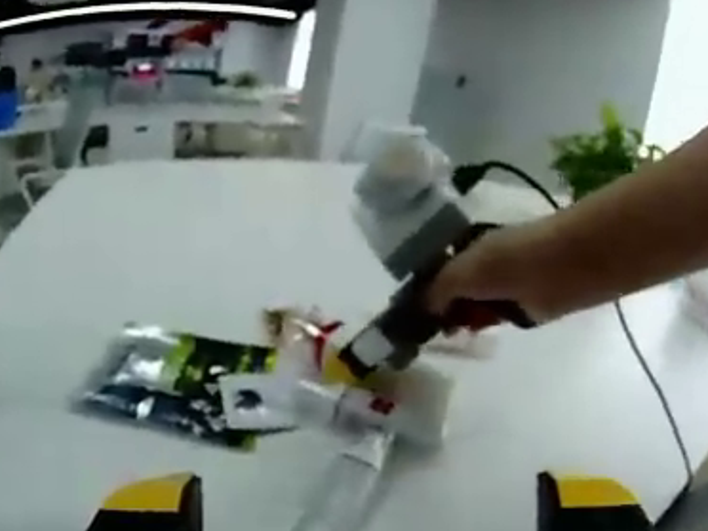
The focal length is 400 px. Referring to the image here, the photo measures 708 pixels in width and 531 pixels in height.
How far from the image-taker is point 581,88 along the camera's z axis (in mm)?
2260

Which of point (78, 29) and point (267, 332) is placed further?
point (78, 29)

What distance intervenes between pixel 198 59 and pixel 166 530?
19.496 feet

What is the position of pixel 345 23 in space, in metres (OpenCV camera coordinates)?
(-0.062, -1.669, 2.417)

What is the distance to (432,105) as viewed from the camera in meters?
3.47

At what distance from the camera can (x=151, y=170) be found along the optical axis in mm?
925

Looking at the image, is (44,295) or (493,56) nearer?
(44,295)

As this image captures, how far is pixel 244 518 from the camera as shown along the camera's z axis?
0.21 metres

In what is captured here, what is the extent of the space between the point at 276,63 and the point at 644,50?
189.27 inches

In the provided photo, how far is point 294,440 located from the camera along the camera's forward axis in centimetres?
27.4

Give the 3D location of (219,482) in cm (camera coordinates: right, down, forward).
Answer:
(-9.0, 14.1, 22.7)

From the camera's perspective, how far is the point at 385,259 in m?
0.26

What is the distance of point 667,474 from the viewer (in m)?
0.26

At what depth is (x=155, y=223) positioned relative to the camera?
0.60 metres

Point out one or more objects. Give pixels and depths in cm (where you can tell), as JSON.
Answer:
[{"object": "clear bottle", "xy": [334, 516]}, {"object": "potted plant", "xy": [604, 153], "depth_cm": 91.5}, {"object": "stand", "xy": [402, 176], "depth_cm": 23.3}, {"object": "round white table", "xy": [90, 246], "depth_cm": 49.9}]

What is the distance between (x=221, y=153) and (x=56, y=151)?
2.94 meters

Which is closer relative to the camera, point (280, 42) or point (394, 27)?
point (394, 27)

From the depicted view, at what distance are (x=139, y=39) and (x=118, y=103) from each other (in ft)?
3.77
